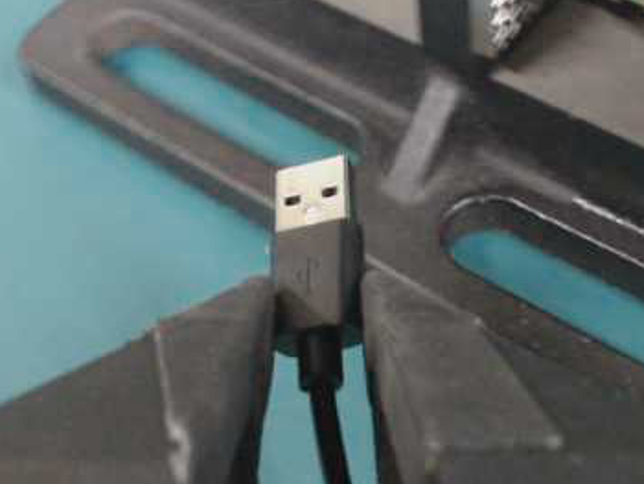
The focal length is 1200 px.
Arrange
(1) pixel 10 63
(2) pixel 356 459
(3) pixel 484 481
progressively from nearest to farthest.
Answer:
(3) pixel 484 481
(2) pixel 356 459
(1) pixel 10 63

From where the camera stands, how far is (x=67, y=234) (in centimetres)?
23.7

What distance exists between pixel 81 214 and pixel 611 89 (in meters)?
0.106

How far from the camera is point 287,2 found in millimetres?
234

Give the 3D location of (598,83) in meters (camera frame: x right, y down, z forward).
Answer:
(0.047, -0.027, 0.203)

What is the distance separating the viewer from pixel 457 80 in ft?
0.698

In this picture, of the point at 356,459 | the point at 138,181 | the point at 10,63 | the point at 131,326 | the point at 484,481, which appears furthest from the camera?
the point at 10,63

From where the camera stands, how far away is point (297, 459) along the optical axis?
20.1 cm

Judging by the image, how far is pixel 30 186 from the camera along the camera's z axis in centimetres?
24.6

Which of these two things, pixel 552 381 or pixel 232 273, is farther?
pixel 232 273

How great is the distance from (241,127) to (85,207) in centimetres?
3.6

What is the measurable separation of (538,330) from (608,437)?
11.1 cm

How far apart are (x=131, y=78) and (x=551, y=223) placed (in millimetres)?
100

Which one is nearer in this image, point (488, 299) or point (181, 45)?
point (488, 299)

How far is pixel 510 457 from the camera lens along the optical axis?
0.087 m

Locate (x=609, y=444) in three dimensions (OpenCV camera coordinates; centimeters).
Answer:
(2.2, 1.5, 8.9)

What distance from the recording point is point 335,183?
173 mm

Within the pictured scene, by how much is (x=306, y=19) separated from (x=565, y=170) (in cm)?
6.0

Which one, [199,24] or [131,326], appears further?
[199,24]

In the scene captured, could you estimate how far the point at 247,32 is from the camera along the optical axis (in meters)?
0.250

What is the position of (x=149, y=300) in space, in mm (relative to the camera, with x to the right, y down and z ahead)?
(-32, 11, 225)

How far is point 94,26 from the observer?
26.0 cm

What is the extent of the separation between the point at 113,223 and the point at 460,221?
2.72 inches
